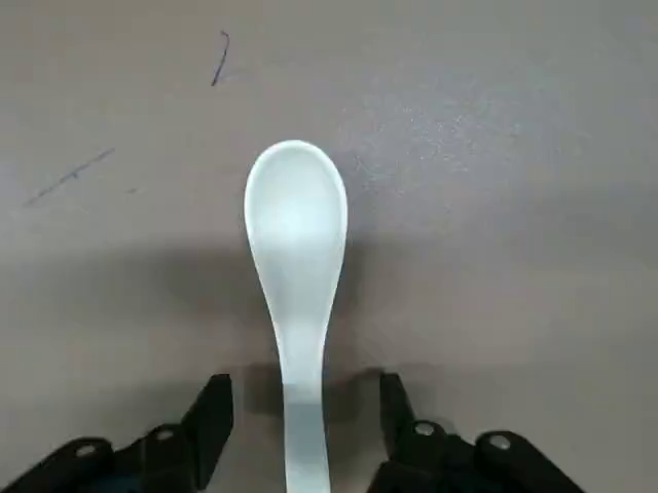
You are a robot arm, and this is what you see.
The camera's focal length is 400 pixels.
For this image, determine the depth of the table at pixel (494, 205). Answer in meters.
0.154

What's the distance between the spot at (297, 340) and the spoon at pixel (296, 236), in meters?
0.040

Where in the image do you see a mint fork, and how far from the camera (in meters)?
no mint fork visible

